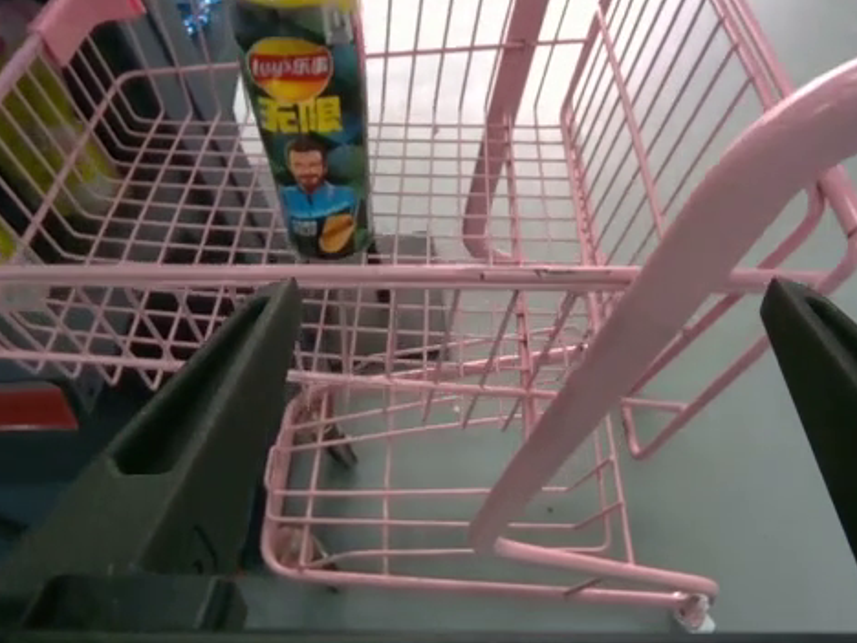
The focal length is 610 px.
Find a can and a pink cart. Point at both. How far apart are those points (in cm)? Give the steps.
Can: pixel (304, 79), depth: about 32.5 cm
Pink cart: pixel (431, 444), depth: about 88.8 cm
Gap in the image plane: about 31.4 cm
Depth gap = 88.8 - 32.5 = 56.3 cm
Total distance = sqrt(gap in the image plane^2 + depth gap^2) = sqrt(31.4^2 + 56.3^2) = 64.5 cm
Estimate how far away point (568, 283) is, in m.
0.235
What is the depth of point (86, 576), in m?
0.063
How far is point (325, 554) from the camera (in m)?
0.754
